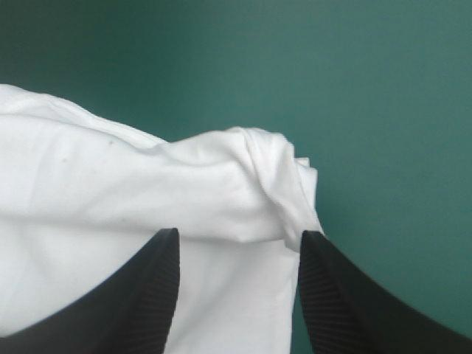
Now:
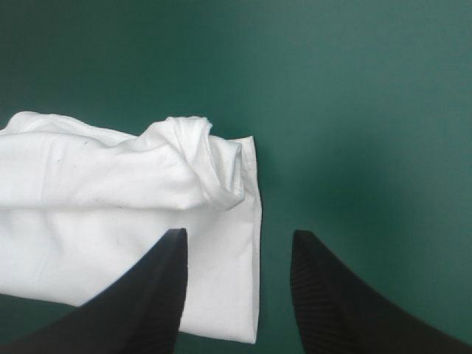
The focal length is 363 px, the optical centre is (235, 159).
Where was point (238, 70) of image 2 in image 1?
[295, 76]
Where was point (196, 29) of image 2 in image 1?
[249, 20]
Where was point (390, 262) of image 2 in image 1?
[444, 312]
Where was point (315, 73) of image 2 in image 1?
[386, 94]
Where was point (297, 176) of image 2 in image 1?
[351, 208]
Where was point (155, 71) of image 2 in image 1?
[189, 61]
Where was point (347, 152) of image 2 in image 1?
[412, 187]
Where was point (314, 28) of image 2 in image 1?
[392, 44]
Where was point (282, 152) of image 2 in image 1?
[336, 178]
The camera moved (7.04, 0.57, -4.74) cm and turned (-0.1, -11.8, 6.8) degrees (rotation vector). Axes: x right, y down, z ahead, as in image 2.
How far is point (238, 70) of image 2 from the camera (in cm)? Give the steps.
Match in image 1: (295, 76)
Lens distortion: small
With the camera's turn undone = (295, 76) rotated by (0.1, 11.8, -6.8) degrees = (364, 59)
Parallax in x = 364 - 238 = 126 px
Pixels from centre = 364 - 235 = 129 px
Depth = (focal length · move right - pixels from centre · move ahead) / parallax = (363 · 7.04 - 129 · (-4.74)) / 126 = (2555.52 - (-611.46)) / 126 = 3166.98 / 126 = 25.1 cm
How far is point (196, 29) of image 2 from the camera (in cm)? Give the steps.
Match in image 1: (249, 20)
Lens distortion: small
With the camera's turn undone = (249, 20) rotated by (0.1, 11.8, -6.8) degrees = (308, 11)
Parallax in x = 308 - 196 = 112 px
Pixels from centre = 308 - 235 = 73 px
Depth = (focal length · move right - pixels from centre · move ahead) / parallax = (363 · 7.04 - 73 · (-4.74)) / 112 = (2555.52 - (-346.02)) / 112 = 2901.54 / 112 = 25.9 cm
